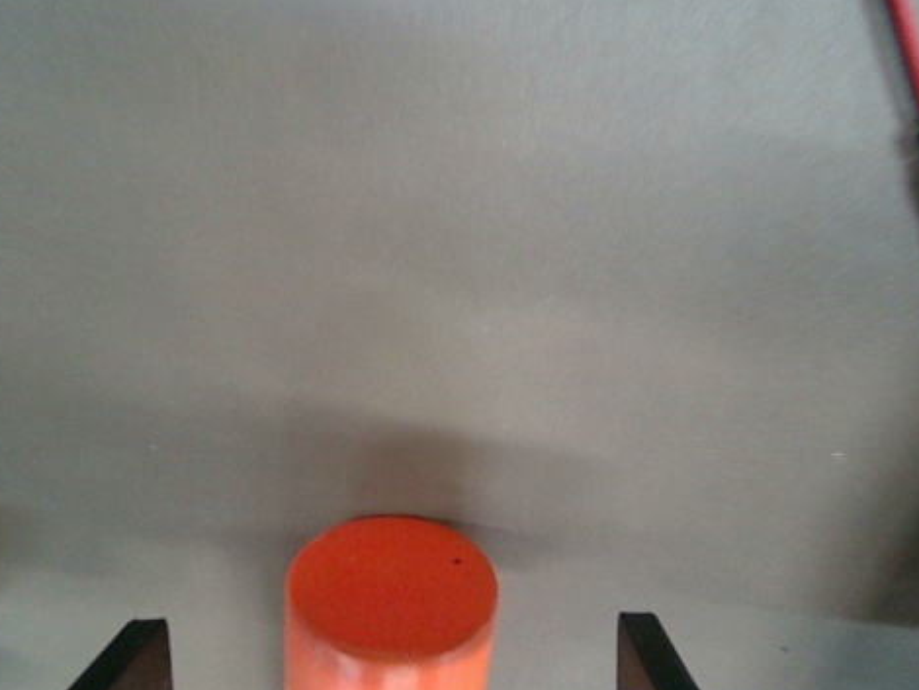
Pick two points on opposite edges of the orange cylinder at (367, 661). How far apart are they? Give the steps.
Physical size ≈ 4.3 cm
Endpoints: (284, 661), (489, 661)
Size in pixels = 489 - 284 = 205 px
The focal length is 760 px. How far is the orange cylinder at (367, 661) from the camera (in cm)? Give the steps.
Distance = focal length · physical size / size in pixels = 760 · 4.3 / 205 = 15.9 cm
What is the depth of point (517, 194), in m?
0.150
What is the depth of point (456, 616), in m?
0.155
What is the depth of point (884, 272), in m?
0.162
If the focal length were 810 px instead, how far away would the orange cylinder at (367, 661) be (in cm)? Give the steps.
Distance = focal length · physical size / size in pixels = 810 · 4.3 / 205 = 17.0 cm
